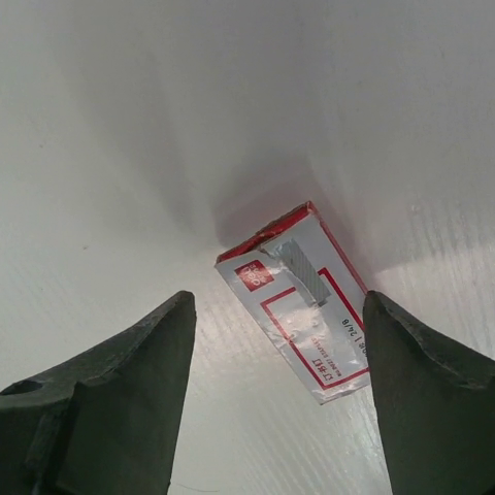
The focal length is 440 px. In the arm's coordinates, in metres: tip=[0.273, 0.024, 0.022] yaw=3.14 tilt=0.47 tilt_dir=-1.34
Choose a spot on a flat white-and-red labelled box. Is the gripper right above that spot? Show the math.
Flat white-and-red labelled box: at (307, 309)
Going straight down, the gripper lands at: (280, 290)
Gap right in the image ≈ 0.010 m
Gap up in the image ≈ -0.007 m
Image right, in the arm's axes = (cos(yaw), sin(yaw)) = (cos(3.14), sin(3.14)) = (-1.000, 0.002)
Image up, in the arm's axes = (-sin(yaw), cos(yaw)) = (-0.002, -1.000)
Move = gap right * image right + gap up * image up = 0.010 * (-1.000, 0.002) + (-0.007) * (-0.002, -1.000) = (-0.010, 0.007) m
New position = tip + move = (0.273, 0.024) + (-0.010, 0.007) = (0.263, 0.031) m
Length of the move = sqrt((-0.010)^2 + 0.007^2) = 0.012 m
Lined up (within 0.02 m)? 0.012 < 0.02, so yes
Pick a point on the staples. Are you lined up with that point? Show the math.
Staples: at (303, 270)
Going straight down, the gripper lands at: (280, 290)
Gap right in the image ≈ 0.008 m
Gap up in the image ≈ 0.008 m
Image right, in the arm's axes = (cos(yaw), sin(yaw)) = (cos(3.14), sin(3.14)) = (-1.000, 0.002)
Image up, in the arm's axes = (-sin(yaw), cos(yaw)) = (-0.002, -1.000)
Move = gap right * image right + gap up * image up = 0.008 * (-1.000, 0.002) + 0.008 * (-0.002, -1.000) = (-0.008, -0.008) m
New position = tip + move = (0.273, 0.024) + (-0.008, -0.008) = (0.265, 0.016) m
Length of the move = sqrt((-0.008)^2 + (-0.008)^2) = 0.011 m
Lined up (within 0.02 m)? 0.011 < 0.02, so yes
